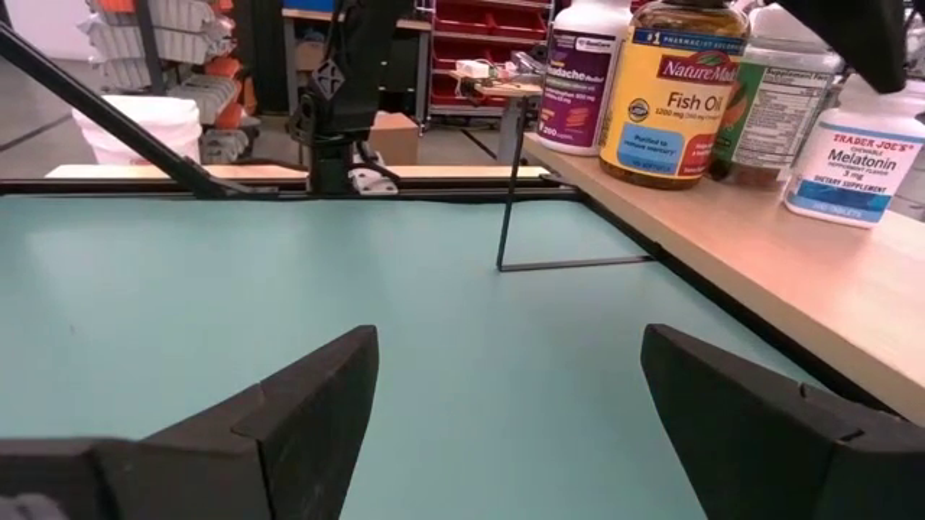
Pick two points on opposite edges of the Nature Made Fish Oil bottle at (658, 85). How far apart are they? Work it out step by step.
Actual size ≈ 7.2 cm
Edges: (614, 74), (725, 103)
Size in the image = √((725 − 614)² + (103 − 74)²) = 115 px
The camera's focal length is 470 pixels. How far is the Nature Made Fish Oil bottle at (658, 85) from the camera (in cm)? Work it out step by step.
Depth = focal length × actual size / size in the image = 470 × 7.2 / 115 = 29.4 cm
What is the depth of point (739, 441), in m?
0.07
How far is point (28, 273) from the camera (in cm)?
39.5
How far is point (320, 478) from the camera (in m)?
0.07
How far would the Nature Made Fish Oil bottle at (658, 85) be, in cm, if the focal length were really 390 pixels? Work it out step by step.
Depth = focal length × actual size / size in the image = 390 × 7.2 / 115 = 24.4 cm
